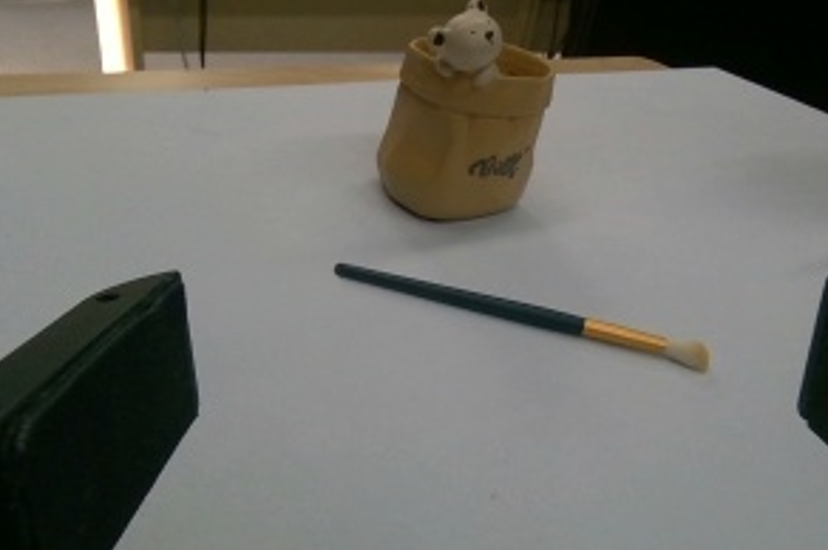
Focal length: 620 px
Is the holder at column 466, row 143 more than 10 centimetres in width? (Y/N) N
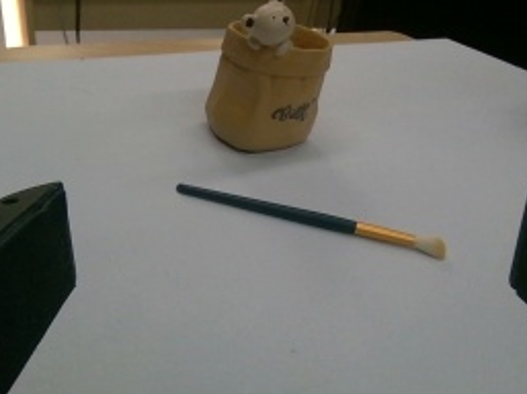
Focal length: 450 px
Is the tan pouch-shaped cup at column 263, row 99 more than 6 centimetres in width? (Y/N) Y
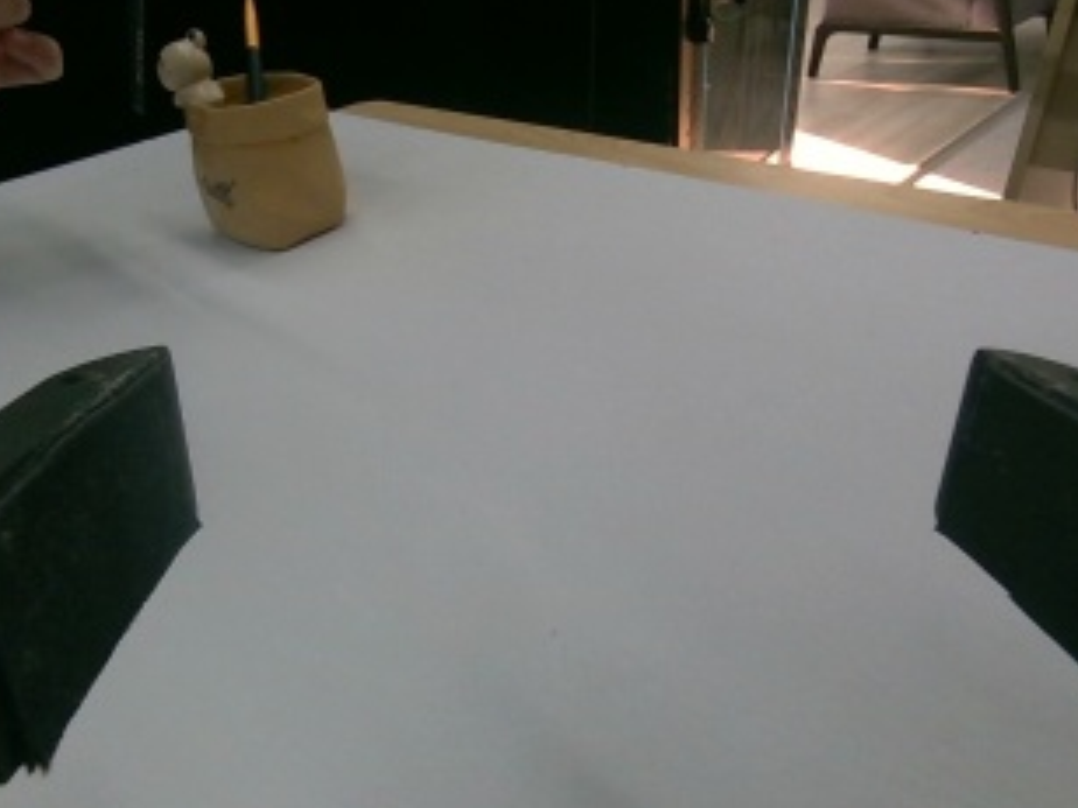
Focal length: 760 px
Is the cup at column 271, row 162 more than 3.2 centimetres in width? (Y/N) Y
